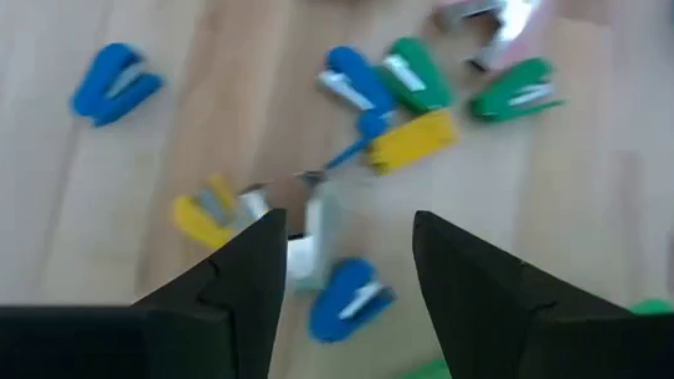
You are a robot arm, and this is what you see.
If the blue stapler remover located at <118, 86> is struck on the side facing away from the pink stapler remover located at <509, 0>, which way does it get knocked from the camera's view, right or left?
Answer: right
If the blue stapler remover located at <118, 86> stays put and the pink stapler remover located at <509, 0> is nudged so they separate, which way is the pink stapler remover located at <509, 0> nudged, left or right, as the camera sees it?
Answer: right
